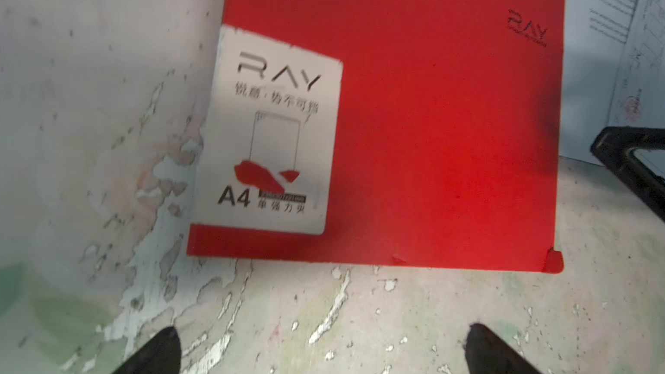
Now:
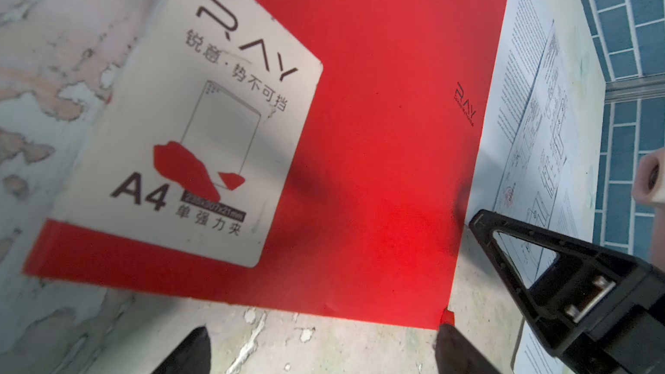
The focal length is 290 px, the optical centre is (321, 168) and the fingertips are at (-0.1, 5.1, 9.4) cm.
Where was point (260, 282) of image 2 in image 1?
[328, 245]
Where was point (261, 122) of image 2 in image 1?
[301, 127]
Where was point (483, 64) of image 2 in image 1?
out of view
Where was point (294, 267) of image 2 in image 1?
[355, 229]
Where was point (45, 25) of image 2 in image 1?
[164, 111]
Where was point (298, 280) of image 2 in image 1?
[361, 239]
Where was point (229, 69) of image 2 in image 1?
[269, 98]
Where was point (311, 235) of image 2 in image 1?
[365, 202]
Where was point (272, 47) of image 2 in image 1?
[296, 68]
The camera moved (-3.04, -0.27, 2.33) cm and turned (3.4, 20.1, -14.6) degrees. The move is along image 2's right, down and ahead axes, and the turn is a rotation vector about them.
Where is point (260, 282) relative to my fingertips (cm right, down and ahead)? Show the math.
Same point in image 1: (328, 245)
Lens distortion: small
Without the rotation = (328, 245) rotated by (-3.4, -20.1, 14.6) degrees = (199, 255)
Shift in x = 199 - 260 = -61 px
Pixels from centre = 199 - 321 = -122 px
Depth = (focal length · move right - pixels from centre · move ahead) / shift = (290 · (-3.04) - (-122) · 2.33) / (-61) = (-881.6 - (-284.26)) / (-61) = -597.34 / (-61) = 9.8 cm
Right of the camera ≈ -2.0 cm
Down from the camera ≈ 3.6 cm
From the fingertips = (right, down, depth) - fingertips = (-2.0, 3.6, 9.8) - (-0.1, 5.1, 9.4) = (-1.9, -1.5, 0.4) cm
Between the fingers? maybe
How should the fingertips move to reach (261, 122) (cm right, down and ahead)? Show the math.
Same point in image 1: (301, 127)
Lens distortion: small
Without the rotation = (301, 127) rotated by (-3.4, -20.1, 14.6) degrees = (204, 124)
Shift in x = 204 - 261 = -57 px
Pixels from centre = 204 - 321 = -117 px
Depth = (focal length · move right - pixels from centre · move ahead) / shift = (290 · (-3.04) - (-117) · 2.33) / (-57) = (-881.6 - (-272.61)) / (-57) = -608.99 / (-57) = 10.7 cm
Right of the camera = (x - centre x) · depth / focal length = (261 - 321) · 10.7 / 290 = -2.2 cm
Down from the camera = (y - centre y) · depth / focal length = (122 - 168) · 10.7 / 290 = -1.7 cm
From the fingertips = (right, down, depth) - fingertips = (-2.2, -1.7, 10.7) - (-0.1, 5.1, 9.4) = (-2.1, -6.8, 1.3) cm
Between the fingers? no
